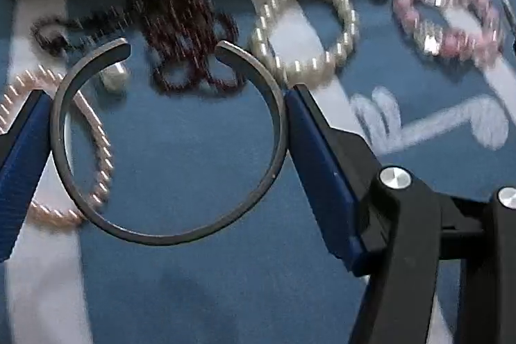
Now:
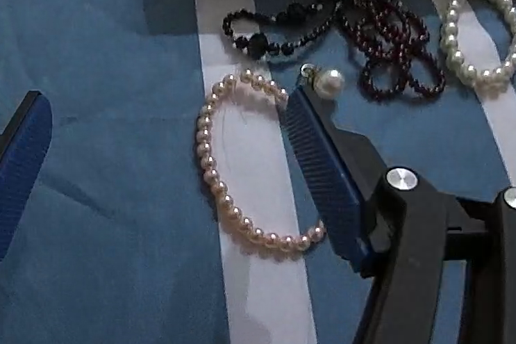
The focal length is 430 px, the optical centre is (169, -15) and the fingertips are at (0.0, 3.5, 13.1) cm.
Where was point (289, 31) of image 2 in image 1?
[91, 33]
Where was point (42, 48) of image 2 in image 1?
out of view
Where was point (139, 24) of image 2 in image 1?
out of view
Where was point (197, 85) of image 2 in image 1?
[1, 79]
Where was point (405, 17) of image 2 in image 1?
[212, 16]
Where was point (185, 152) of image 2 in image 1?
out of view
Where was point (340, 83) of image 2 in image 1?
[127, 78]
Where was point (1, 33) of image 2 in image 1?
out of view
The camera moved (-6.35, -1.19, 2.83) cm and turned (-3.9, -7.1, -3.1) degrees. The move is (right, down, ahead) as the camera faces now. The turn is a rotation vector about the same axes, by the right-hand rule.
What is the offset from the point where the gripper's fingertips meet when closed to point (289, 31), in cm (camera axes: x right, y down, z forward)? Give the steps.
In image 1: (91, 33)
Lens distortion: small
With the camera's turn undone = (91, 33) rotated by (3.9, 7.1, 3.1) degrees = (144, 0)
Disparity in x = 144 - 289 = -145 px
Pixels from centre = 144 - 169 = -25 px
Depth = (focal length * move right - pixels from centre * move ahead) / disparity = (430 * (-6.35) - (-25) * 2.83) / (-145) = (-2730.5 - (-70.75)) / (-145) = -2659.75 / (-145) = 18.3 cm
Right of the camera ≈ 5.3 cm
Down from the camera ≈ 2.0 cm
From the fingertips = (right, down, depth) - fingertips = (5.3, 2.0, 18.3) - (0.0, 3.5, 13.1) = (5.3, -1.5, 5.2) cm
Between the fingers? no
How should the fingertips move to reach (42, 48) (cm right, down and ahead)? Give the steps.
In image 1: out of view, so can't triangulate
Estimated depth ≈ 16.8 cm
Right of the camera ≈ -5.1 cm
Down from the camera ≈ 2.6 cm
From the fingertips = (right, down, depth) - fingertips = (-5.1, 2.6, 16.8) - (0.0, 3.5, 13.1) = (-5.1, -0.9, 3.7) cm
Between the fingers? no
